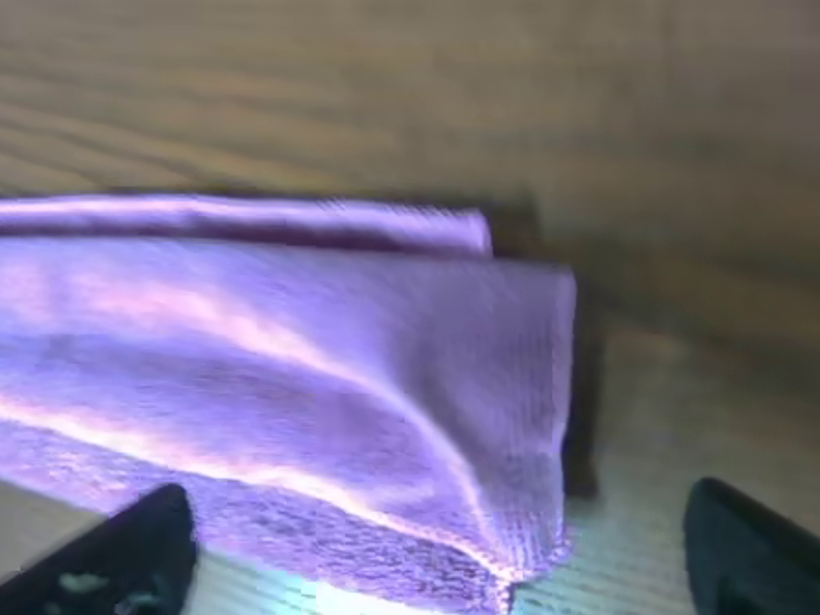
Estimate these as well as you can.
Measured along the approach axis, the fingertips are short of the soft lilac cloth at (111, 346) by 106 mm.
Seen from the wrist camera, the soft lilac cloth is offset from the fingertips by 108 mm left.
